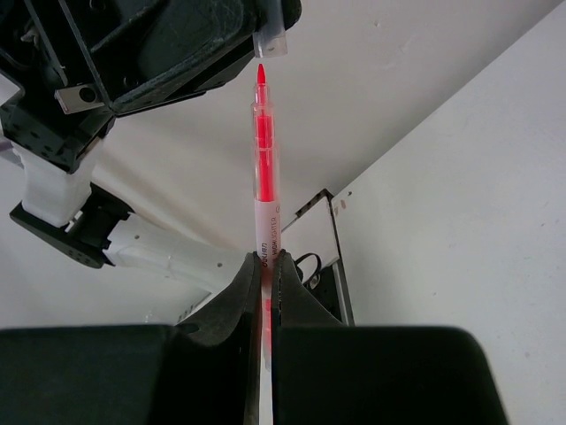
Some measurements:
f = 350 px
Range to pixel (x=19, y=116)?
about 9.6 inches
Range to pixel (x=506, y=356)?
about 11.8 inches
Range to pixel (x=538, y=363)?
about 11.0 inches
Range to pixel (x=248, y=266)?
about 4.9 inches
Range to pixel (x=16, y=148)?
about 11.7 inches
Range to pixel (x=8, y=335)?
about 1.3 inches
